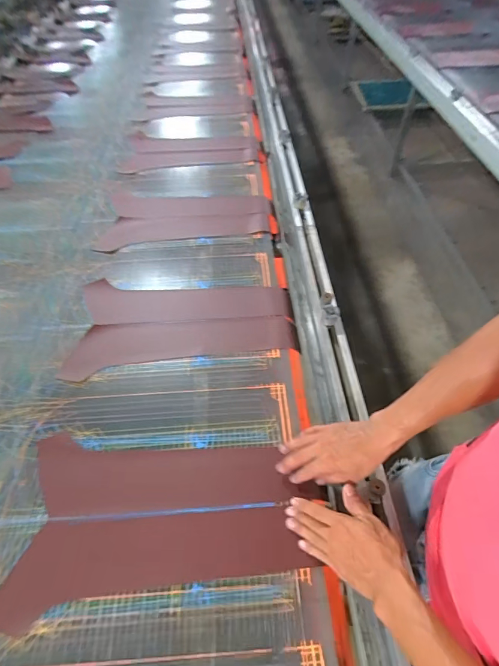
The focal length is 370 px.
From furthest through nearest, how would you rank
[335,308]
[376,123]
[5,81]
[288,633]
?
[376,123]
[5,81]
[335,308]
[288,633]

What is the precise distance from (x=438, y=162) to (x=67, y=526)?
96.64 inches

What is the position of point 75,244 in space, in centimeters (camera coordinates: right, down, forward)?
(-44.1, -22.5, 92.8)

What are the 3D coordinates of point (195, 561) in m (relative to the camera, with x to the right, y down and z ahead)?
(-0.088, 0.371, 0.593)

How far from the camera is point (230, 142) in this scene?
121.5 cm

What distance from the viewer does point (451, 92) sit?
1.322 metres

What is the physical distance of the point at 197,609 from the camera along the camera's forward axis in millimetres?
502

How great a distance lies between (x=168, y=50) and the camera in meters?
1.588

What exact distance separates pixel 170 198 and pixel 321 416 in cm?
77.8

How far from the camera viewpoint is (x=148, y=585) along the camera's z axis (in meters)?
0.566

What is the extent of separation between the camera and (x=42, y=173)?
42.61 inches

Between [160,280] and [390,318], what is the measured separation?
119.8 centimetres

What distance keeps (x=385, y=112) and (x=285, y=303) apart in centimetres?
216.7

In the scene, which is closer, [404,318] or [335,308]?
[335,308]

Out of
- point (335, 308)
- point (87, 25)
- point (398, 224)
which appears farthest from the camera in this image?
point (398, 224)

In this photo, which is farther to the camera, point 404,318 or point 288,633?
point 404,318

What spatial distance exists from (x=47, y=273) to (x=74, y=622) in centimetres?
69.9

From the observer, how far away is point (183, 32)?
1.668m

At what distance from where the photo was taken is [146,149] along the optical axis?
3.889 ft

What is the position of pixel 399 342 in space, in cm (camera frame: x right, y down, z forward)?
(66.0, 4.3, 160.6)

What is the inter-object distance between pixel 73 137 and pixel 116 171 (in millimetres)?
228

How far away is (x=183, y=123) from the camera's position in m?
1.275
